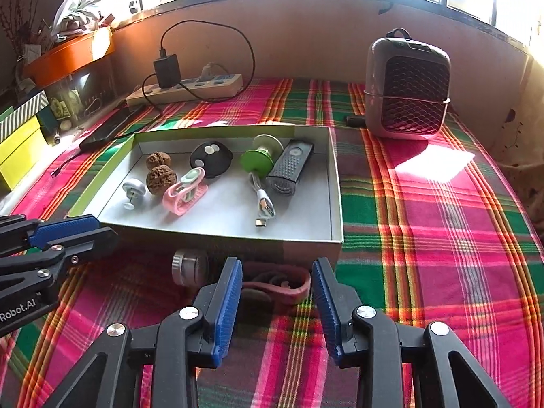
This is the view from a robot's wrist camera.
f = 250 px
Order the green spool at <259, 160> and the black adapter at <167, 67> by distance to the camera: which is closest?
The green spool
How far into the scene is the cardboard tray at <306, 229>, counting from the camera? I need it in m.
0.199 m
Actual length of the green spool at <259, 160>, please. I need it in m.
0.042 m
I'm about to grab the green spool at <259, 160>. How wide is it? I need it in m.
0.025 m
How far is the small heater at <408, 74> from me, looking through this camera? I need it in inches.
9.0 in
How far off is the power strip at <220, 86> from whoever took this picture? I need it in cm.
41.1 cm
